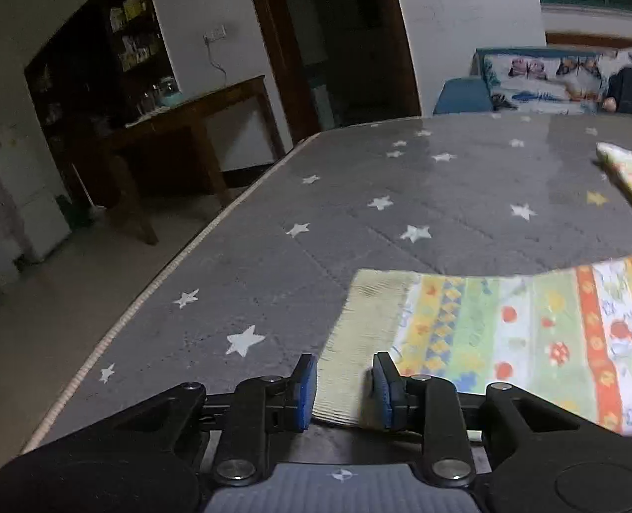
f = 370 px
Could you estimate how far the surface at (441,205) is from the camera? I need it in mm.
The surface at (441,205) sits about 301 mm away.
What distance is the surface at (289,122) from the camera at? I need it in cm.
Its depth is about 233.5 cm.
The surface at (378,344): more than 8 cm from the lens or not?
yes
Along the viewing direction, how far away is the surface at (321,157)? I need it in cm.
It's about 50.6 cm away.
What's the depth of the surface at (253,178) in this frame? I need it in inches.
104.9 in or so.
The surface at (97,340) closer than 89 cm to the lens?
no
